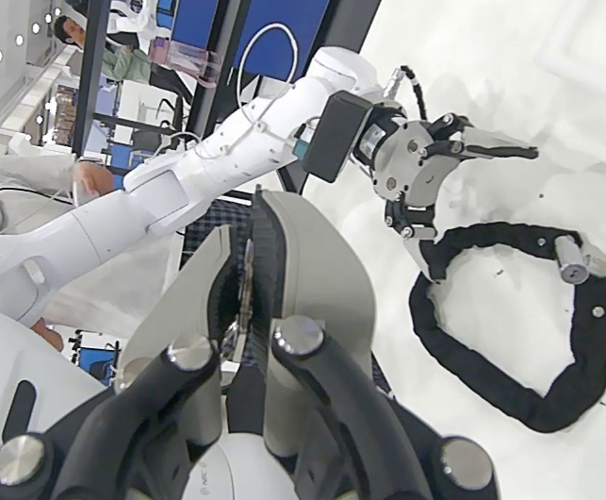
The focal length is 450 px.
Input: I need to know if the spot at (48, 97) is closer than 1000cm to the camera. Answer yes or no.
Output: yes
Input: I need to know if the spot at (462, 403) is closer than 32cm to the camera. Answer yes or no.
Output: no
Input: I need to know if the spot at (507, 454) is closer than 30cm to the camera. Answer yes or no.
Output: no
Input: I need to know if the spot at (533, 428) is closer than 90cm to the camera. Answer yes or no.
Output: yes
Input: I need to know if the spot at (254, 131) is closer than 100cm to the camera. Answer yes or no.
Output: yes
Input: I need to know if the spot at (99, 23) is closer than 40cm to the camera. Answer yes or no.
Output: no
